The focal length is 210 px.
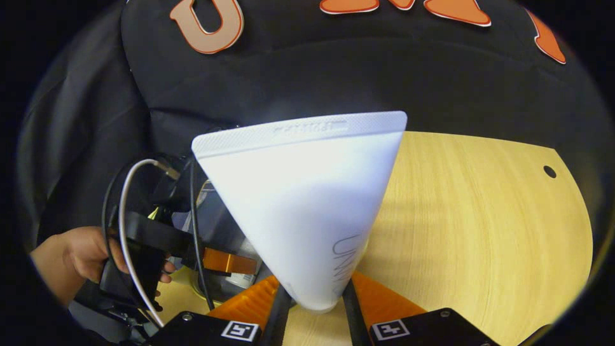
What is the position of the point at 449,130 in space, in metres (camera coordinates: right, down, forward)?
(0.432, -0.163, 0.524)

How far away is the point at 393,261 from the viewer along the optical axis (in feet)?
0.995

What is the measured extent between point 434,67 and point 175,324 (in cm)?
62.5

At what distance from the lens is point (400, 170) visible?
46.6 cm

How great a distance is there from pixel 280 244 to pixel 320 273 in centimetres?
3.1

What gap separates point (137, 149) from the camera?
0.588 meters

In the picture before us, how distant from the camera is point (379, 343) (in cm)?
5.2

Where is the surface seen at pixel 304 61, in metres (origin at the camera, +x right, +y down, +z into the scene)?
(-0.007, -0.329, 0.470)

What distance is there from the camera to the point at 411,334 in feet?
0.176

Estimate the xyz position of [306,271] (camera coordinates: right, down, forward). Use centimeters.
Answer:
(0.0, 5.1, 8.6)

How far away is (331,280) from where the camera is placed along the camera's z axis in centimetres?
9.4

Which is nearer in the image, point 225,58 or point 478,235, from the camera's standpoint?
point 478,235

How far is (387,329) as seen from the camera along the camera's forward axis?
6.1 cm

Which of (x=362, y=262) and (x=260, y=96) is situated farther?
(x=260, y=96)

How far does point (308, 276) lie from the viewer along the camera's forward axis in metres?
0.089

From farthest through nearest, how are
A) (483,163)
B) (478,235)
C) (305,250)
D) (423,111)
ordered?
(423,111) → (483,163) → (478,235) → (305,250)

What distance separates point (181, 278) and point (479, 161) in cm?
76.0

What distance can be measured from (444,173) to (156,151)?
0.903 m

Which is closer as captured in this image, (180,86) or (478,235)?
(478,235)

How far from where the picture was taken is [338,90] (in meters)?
0.527

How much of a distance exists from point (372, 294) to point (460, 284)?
27.9 centimetres

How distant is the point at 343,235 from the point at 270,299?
73mm

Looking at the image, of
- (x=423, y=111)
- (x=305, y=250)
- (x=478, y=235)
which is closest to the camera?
(x=305, y=250)
